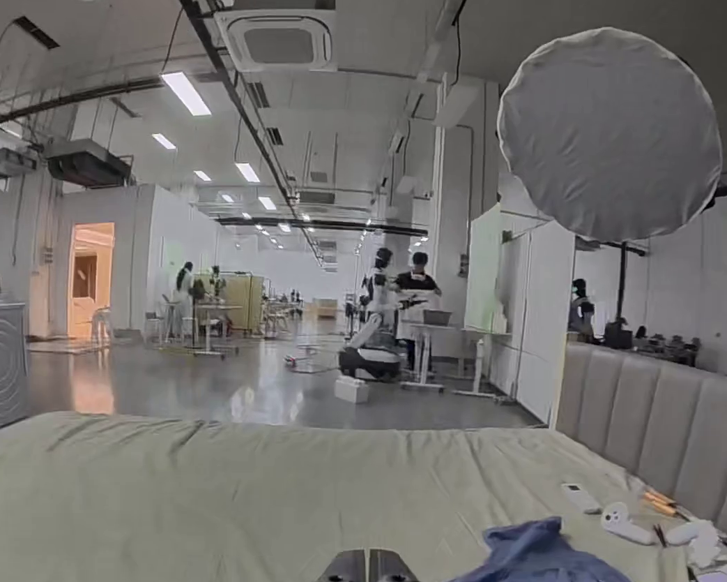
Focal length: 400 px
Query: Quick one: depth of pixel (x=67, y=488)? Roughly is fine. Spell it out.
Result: Six hundred thirty-nine millimetres.
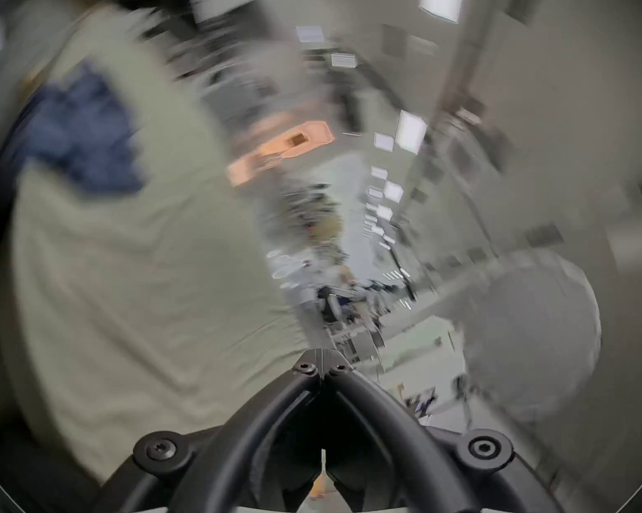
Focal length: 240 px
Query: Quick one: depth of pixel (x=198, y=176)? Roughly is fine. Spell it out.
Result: Five hundred forty millimetres.
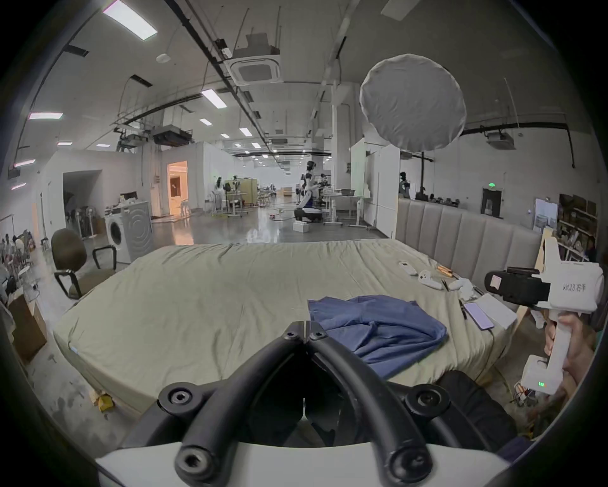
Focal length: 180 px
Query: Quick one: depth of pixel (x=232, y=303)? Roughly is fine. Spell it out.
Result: Five hundred ninety millimetres.
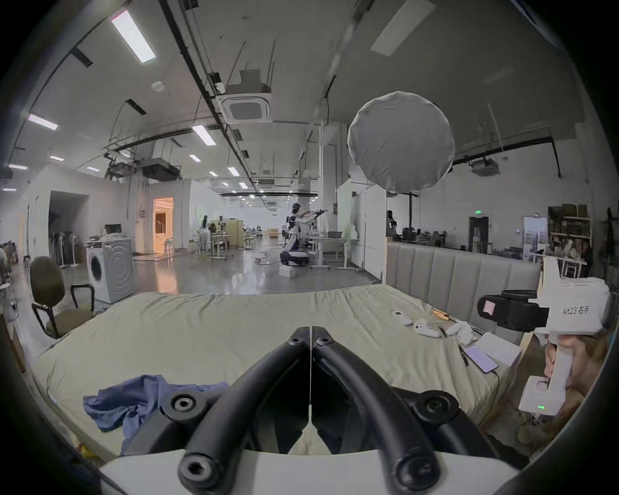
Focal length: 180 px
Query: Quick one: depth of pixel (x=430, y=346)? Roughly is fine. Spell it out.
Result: Five hundred fifty-eight millimetres.
